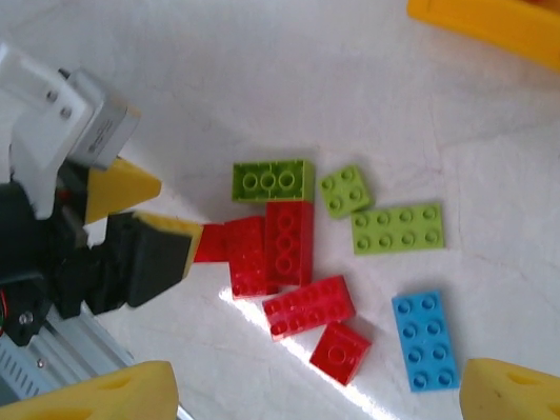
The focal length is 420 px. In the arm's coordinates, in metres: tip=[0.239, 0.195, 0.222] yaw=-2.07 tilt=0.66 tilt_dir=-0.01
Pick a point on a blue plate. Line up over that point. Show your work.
Blue plate: at (426, 341)
Going straight down, the gripper lands at: (416, 310)
Offset right in the image: about 0.007 m
Offset up in the image: about -0.020 m
Image right, in the arm's axes = (cos(yaw), sin(yaw)) = (cos(-2.07), sin(-2.07)) = (-0.479, -0.878)
Image up, in the arm's axes = (-sin(yaw), cos(yaw)) = (0.878, -0.479)
Move = offset right * image right + offset up * image up = 0.007 * (-0.479, -0.878) + (-0.020) * (0.878, -0.479) = (-0.021, 0.003) m
Goal = tip + move = (0.239, 0.195) + (-0.021, 0.003) = (0.218, 0.198) m
Distance to move = sqrt((-0.021)^2 + 0.003^2) = 0.021 m
Lined up already (within 0.02 m)? 0.021 >= 0.02, so no
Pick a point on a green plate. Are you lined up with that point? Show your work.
Green plate: at (398, 226)
Going straight down, the gripper lands at: (416, 310)
Offset right in the image: about -0.012 m
Offset up in the image: about 0.057 m
Image right, in the arm's axes = (cos(yaw), sin(yaw)) = (cos(-2.07), sin(-2.07)) = (-0.479, -0.878)
Image up, in the arm's axes = (-sin(yaw), cos(yaw)) = (0.878, -0.479)
Move = offset right * image right + offset up * image up = -0.012 * (-0.479, -0.878) + 0.057 * (0.878, -0.479) = (0.056, -0.017) m
Goal = tip + move = (0.239, 0.195) + (0.056, -0.017) = (0.295, 0.178) m
Distance to move = sqrt(0.056^2 + (-0.017)^2) = 0.059 m
Lined up (within 0.02 m)? 0.059 >= 0.02, so no
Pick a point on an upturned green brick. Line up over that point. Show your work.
Upturned green brick: at (273, 180)
Going straight down, the gripper lands at: (416, 310)
Offset right in the image: about -0.109 m
Offset up in the image: about 0.099 m
Image right, in the arm's axes = (cos(yaw), sin(yaw)) = (cos(-2.07), sin(-2.07)) = (-0.479, -0.878)
Image up, in the arm's axes = (-sin(yaw), cos(yaw)) = (0.878, -0.479)
Move = offset right * image right + offset up * image up = -0.109 * (-0.479, -0.878) + 0.099 * (0.878, -0.479) = (0.139, 0.048) m
Goal = tip + move = (0.239, 0.195) + (0.139, 0.048) = (0.378, 0.243) m
Distance to move = sqrt(0.139^2 + 0.048^2) = 0.147 m
Lined up already (within 0.02 m)? 0.147 >= 0.02, so no
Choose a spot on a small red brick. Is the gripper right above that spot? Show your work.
Small red brick: at (339, 352)
Going straight down, the gripper lands at: (416, 310)
Offset right in the image: about -0.054 m
Offset up in the image: about -0.031 m
Image right, in the arm's axes = (cos(yaw), sin(yaw)) = (cos(-2.07), sin(-2.07)) = (-0.479, -0.878)
Image up, in the arm's axes = (-sin(yaw), cos(yaw)) = (0.878, -0.479)
Move = offset right * image right + offset up * image up = -0.054 * (-0.479, -0.878) + (-0.031) * (0.878, -0.479) = (-0.001, 0.062) m
Goal = tip + move = (0.239, 0.195) + (-0.001, 0.062) = (0.238, 0.257) m
Distance to move = sqrt((-0.001)^2 + 0.062^2) = 0.062 m
Lined up (within 0.02 m)? 0.062 >= 0.02, so no
